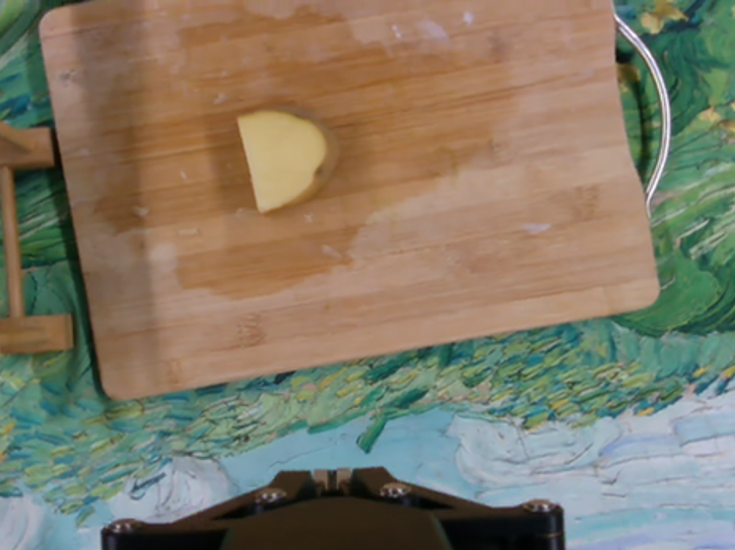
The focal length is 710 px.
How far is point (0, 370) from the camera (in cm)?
43.8
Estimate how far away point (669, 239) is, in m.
0.438
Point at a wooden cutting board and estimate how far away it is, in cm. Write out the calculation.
Location: (468, 236)
Edges: (71, 207), (621, 114)
Apparent span = √((621 − 71)² + (207 − 114)²) = 558 px
True span ≈ 33.1 cm
Distance = focal length × true span / apparent span = 710 × 33.1 / 558 = 42.1 cm
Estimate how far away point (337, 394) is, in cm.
44.1
